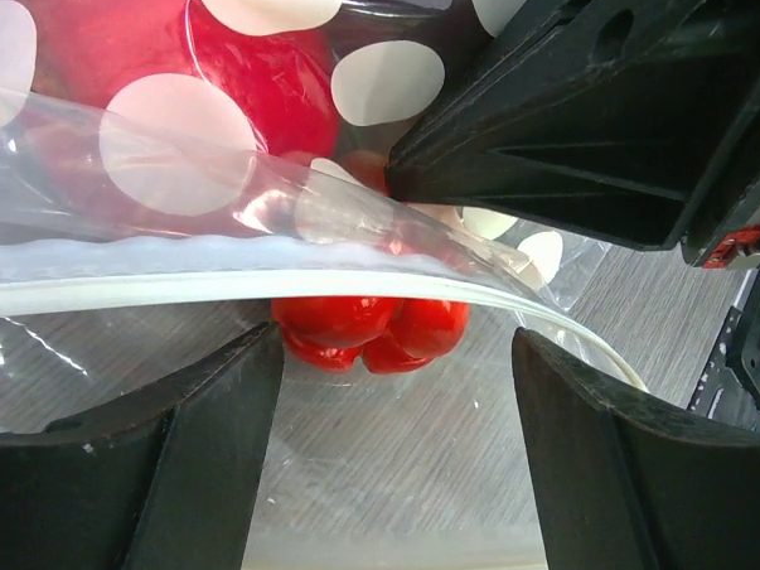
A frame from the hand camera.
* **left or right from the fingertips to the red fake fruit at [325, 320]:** left
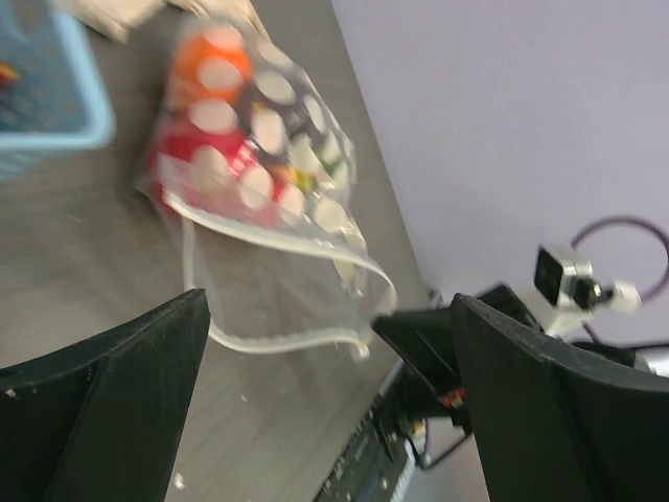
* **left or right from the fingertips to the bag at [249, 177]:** left
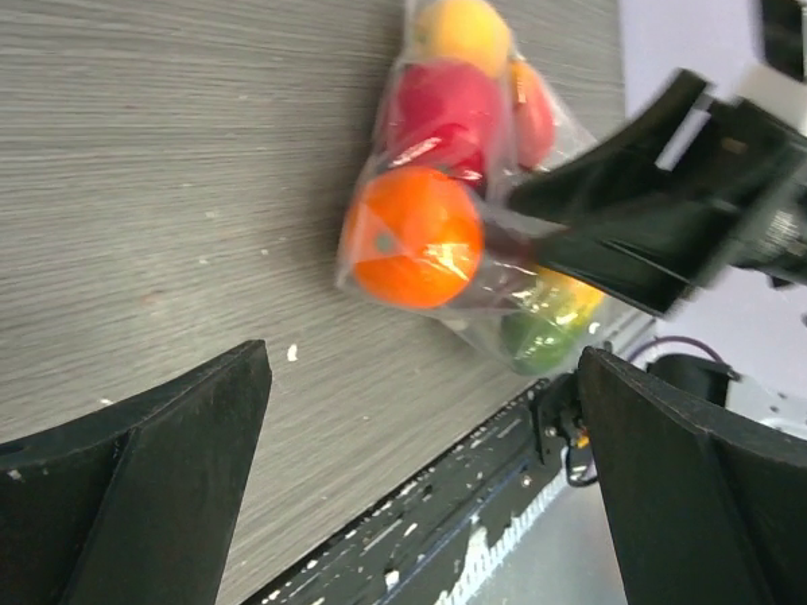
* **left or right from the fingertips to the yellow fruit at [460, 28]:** right
